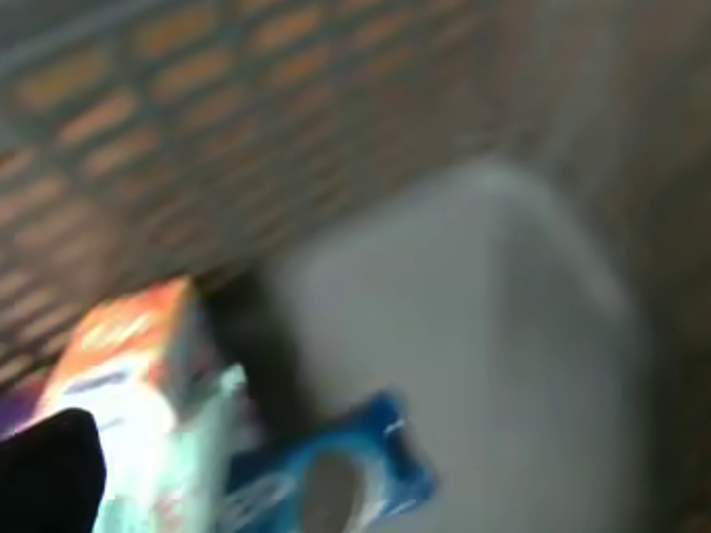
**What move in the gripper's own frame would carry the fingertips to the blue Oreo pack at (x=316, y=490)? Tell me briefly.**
Approximately 0.046 m left, 0.177 m down and 0.147 m forward.

